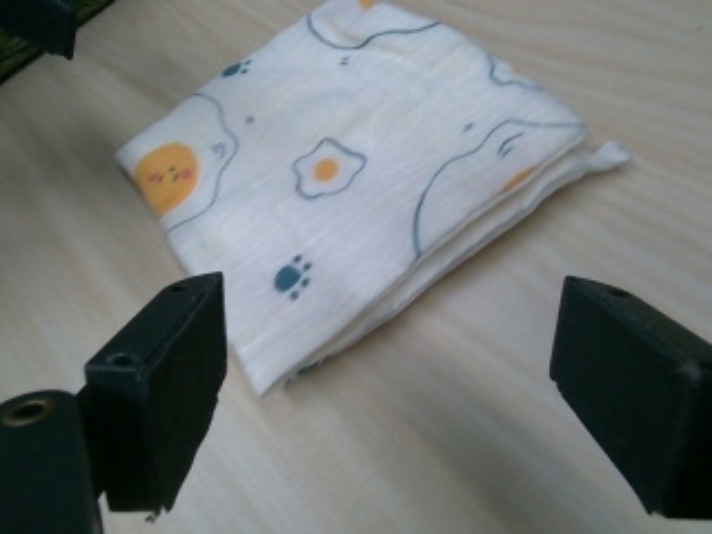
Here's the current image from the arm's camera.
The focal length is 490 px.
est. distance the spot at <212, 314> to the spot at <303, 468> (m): 0.091
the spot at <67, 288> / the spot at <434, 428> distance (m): 0.170
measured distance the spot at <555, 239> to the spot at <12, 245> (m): 0.247
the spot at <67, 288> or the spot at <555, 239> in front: spot at <555, 239>
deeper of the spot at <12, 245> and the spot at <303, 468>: spot at <12, 245>
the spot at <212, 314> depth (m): 0.088
